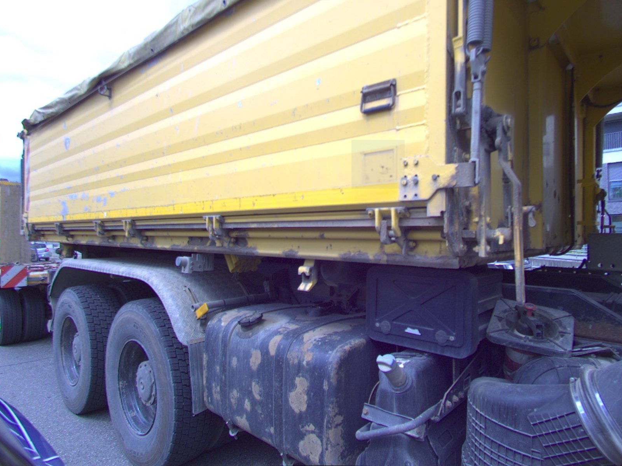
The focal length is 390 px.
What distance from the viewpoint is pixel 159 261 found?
280cm

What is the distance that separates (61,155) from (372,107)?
3.12 metres

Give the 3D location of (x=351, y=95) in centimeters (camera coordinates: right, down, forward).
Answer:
(14, -48, 138)

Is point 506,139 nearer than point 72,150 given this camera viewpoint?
Yes

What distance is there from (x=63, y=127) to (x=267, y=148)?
7.70 feet

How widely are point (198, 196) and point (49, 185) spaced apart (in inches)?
92.8

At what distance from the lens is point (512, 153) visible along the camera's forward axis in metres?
1.24

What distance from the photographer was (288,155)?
60.9 inches

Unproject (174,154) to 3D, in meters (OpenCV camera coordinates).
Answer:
(-0.62, -0.35, 1.78)

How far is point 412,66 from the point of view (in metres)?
1.12

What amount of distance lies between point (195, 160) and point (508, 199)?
1240mm

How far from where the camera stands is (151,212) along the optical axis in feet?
7.86

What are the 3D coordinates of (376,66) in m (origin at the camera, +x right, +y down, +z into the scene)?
(0.19, -0.46, 1.11)

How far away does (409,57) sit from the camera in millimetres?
1171

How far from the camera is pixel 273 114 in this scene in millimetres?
1850

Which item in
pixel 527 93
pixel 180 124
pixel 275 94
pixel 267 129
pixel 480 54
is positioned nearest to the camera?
pixel 480 54

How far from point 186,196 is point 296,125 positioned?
0.65 meters

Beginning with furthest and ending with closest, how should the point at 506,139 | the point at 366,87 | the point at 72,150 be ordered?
the point at 72,150, the point at 366,87, the point at 506,139

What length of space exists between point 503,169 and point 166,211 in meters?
1.91

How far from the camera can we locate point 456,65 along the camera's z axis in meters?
1.07

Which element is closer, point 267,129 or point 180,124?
point 180,124

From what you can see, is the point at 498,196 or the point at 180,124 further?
the point at 180,124

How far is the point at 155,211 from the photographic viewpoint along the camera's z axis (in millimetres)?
2392
